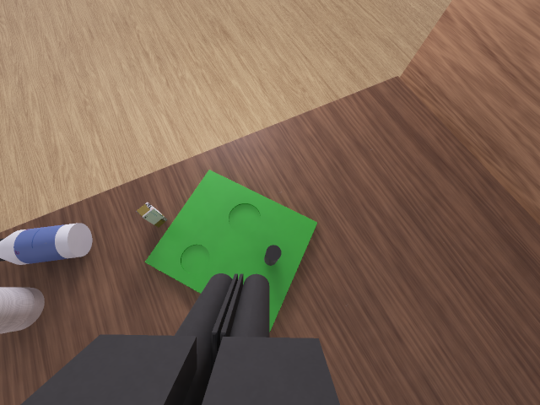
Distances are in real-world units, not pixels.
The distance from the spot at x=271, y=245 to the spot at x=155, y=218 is 18 centimeters.
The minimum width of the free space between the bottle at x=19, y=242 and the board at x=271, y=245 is 8 centimeters.
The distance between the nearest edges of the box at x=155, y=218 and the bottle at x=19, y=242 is 9 centimeters.
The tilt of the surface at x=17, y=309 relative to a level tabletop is 90 deg.
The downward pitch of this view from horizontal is 69 deg.
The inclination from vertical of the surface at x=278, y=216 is 90 deg.
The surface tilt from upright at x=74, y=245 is 0 deg.
